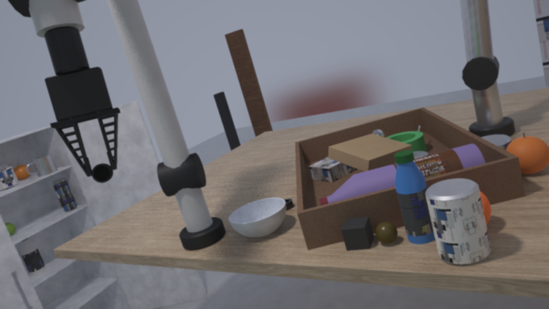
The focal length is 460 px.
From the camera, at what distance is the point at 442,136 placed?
1208mm

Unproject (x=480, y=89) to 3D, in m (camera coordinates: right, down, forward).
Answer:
(0.504, -0.160, 1.117)

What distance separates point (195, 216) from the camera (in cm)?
101.0

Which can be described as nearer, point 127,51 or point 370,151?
point 127,51

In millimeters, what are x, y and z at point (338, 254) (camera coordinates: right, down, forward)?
(113, 176, 803)

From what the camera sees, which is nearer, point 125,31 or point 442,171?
point 442,171

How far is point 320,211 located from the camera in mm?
834

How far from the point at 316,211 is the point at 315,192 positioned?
305mm

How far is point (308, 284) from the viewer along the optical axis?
2084 millimetres

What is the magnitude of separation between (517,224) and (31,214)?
211.2 centimetres

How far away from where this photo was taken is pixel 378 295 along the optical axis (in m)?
1.848

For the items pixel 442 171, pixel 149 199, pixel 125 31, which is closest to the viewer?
pixel 442 171

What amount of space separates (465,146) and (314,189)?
411 mm

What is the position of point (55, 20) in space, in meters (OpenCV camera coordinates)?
(-0.276, -0.169, 0.576)

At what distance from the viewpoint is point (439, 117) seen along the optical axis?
1.209 meters

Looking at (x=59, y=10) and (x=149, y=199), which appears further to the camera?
(x=149, y=199)

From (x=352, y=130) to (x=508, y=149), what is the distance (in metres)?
0.546

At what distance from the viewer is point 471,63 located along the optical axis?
110.6cm

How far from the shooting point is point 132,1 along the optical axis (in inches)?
36.31

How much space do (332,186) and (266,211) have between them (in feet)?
0.647

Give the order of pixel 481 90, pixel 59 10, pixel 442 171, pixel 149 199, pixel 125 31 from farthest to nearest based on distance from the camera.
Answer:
pixel 149 199
pixel 481 90
pixel 125 31
pixel 442 171
pixel 59 10

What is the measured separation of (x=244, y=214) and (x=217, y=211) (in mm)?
201

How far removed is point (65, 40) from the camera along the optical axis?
58.6cm
